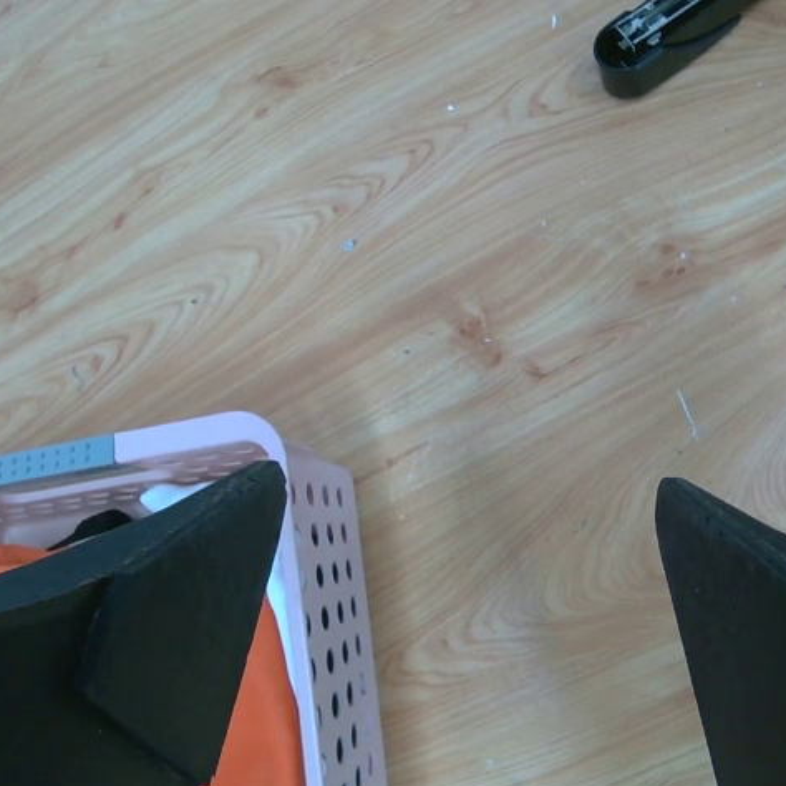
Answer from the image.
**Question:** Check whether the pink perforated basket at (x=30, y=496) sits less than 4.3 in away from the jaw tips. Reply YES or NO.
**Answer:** NO

